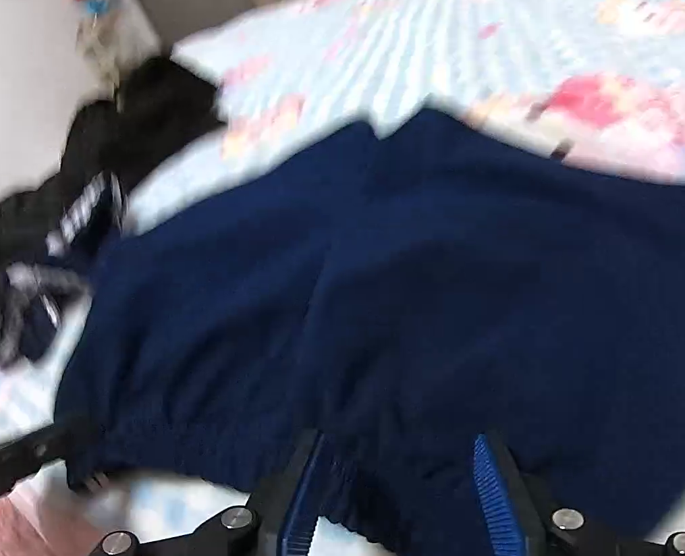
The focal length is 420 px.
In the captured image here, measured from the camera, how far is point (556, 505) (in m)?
0.07

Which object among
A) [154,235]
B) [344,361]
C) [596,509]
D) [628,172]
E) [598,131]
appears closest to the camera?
[596,509]

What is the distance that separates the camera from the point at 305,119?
1.244 ft

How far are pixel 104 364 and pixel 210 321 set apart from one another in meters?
0.08

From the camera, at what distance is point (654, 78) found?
24.9 cm

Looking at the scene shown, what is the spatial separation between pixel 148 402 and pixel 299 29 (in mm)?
876

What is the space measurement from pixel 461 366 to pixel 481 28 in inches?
18.59

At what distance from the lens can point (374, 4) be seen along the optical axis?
74.8 cm

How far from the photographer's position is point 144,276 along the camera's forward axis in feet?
0.81

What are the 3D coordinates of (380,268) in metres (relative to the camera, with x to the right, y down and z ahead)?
(0.015, -0.004, 0.167)

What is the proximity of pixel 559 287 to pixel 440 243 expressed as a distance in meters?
0.05

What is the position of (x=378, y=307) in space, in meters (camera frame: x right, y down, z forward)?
(0.014, 0.011, 0.161)

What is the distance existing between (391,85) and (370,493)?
35.9 cm

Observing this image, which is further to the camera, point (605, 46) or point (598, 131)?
point (605, 46)

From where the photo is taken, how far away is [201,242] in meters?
0.24

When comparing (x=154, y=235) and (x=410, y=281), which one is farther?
(x=154, y=235)

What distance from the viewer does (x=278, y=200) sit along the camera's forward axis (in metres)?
0.24

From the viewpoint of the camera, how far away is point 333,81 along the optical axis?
43.7 centimetres

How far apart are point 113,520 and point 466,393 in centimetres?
18.4

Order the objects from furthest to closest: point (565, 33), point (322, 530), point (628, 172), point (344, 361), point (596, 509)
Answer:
point (565, 33) > point (628, 172) > point (344, 361) > point (322, 530) > point (596, 509)

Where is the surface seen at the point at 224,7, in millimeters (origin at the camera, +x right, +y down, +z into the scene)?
(-842, -1823, 2263)

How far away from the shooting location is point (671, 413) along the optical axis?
0.315ft

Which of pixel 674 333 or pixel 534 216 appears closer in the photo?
pixel 674 333
